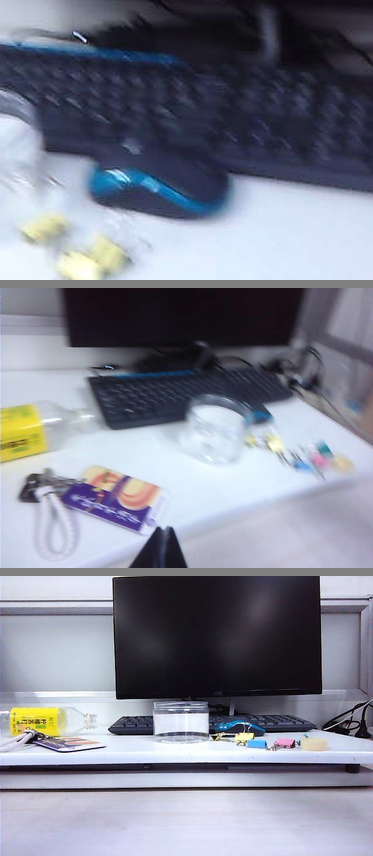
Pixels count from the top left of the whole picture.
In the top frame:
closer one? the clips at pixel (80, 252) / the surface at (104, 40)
It looks like the clips at pixel (80, 252) is nearer.

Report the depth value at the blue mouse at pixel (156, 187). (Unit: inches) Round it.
Maybe 15in.

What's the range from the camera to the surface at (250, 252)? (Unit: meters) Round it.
The surface at (250, 252) sits about 0.35m away.

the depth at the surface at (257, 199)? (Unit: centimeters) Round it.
It's 40cm away.

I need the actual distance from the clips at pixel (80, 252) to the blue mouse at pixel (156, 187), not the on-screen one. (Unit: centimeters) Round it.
Straight line: 6cm.

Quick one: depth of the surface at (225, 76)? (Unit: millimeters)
Somewhere near 506mm.

